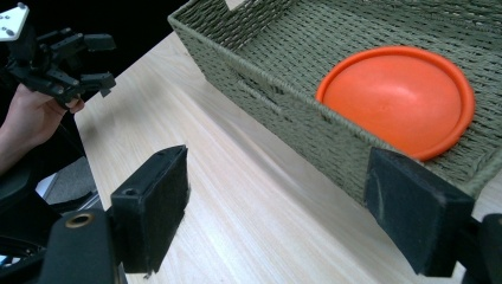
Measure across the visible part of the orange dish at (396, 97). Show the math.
Real size ~ 13.8 cm
Edge pixels: (346, 58), (464, 130)
Size in pixels = sqrt((464 - 346)**2 + (130 - 58)**2) = 138 px
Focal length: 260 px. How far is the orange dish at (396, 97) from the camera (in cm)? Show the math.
Distance from the camera = focal length * real size / size in pixels = 260 * 13.8 / 138 = 26.0 cm
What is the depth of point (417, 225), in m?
0.072
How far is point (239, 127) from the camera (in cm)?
36.2
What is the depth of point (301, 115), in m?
0.212
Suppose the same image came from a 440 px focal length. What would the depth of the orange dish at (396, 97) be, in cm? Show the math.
Distance from the camera = focal length * real size / size in pixels = 440 * 13.8 / 138 = 44.0 cm
